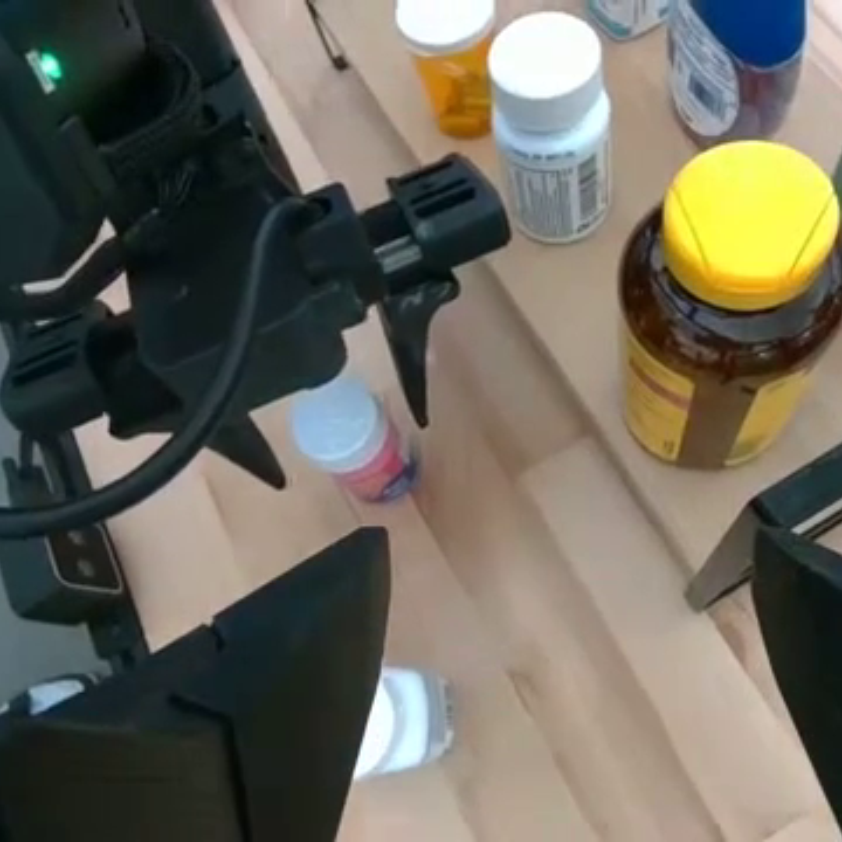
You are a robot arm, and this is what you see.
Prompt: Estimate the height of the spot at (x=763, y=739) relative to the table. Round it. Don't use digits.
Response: Zero inches.

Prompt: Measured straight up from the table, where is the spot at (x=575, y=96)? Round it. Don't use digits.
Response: Five inches.

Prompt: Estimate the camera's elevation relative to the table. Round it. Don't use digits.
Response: Fourteen inches.

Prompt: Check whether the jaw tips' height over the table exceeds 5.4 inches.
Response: Yes.

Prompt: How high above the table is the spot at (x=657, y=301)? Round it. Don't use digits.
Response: Six inches.

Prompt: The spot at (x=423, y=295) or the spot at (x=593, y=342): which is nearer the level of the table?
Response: The spot at (x=593, y=342).

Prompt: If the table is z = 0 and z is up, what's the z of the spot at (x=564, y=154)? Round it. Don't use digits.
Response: Four inches.

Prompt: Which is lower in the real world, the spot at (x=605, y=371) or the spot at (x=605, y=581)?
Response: The spot at (x=605, y=581).

